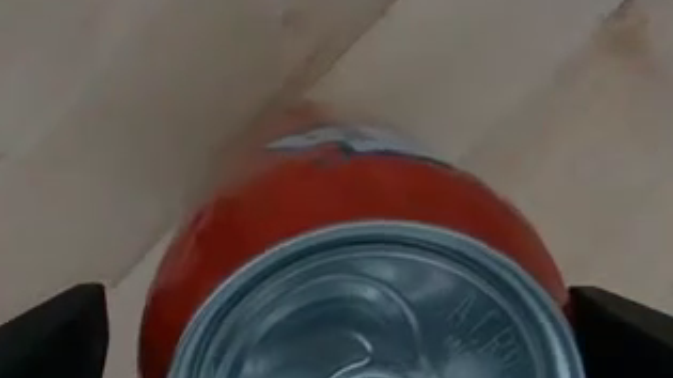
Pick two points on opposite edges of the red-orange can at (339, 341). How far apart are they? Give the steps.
Actual span ≈ 5.9 cm
Edges: (139, 341), (571, 341)
Apparent span = 571 - 139 = 432 px
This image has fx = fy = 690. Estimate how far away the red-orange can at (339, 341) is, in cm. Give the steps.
Distance = focal length × actual span / apparent span = 690 × 5.9 / 432 = 9.4 cm
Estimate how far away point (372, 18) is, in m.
0.199
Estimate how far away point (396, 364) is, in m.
0.090
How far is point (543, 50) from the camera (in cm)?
20.3
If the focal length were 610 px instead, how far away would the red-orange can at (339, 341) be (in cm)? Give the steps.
Distance = focal length × actual span / apparent span = 610 × 5.9 / 432 = 8.3 cm
